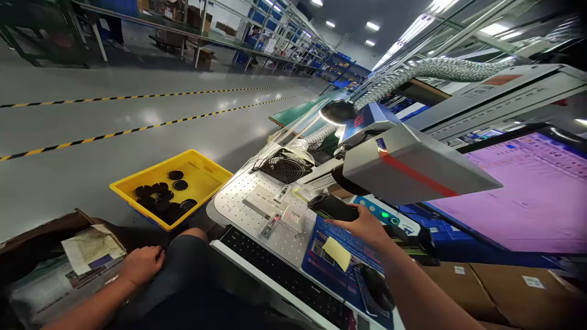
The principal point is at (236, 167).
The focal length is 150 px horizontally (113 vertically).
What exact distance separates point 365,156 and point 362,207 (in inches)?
10.58

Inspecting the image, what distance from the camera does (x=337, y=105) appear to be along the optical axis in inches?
14.80

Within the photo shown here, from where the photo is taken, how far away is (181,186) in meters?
0.869

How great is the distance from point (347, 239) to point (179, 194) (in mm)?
821

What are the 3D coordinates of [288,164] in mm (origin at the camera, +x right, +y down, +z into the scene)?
(193, -15, 543)

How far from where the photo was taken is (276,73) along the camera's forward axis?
7250 millimetres

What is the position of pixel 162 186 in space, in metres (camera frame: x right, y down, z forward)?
(-0.432, 0.147, 0.861)

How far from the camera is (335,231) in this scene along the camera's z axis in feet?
1.812

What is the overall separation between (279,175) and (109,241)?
64.2cm

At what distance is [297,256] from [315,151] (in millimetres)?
902

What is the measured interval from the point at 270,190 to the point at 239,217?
189mm

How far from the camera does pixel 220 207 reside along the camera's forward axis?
0.445 metres

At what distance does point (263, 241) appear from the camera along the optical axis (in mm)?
422

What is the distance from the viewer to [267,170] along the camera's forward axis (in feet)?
2.008

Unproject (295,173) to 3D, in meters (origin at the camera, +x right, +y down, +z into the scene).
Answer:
(0.225, 0.032, 0.557)

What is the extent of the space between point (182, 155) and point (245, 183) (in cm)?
52.6

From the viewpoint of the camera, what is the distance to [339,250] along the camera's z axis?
0.497m

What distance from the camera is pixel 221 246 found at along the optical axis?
40.4 centimetres
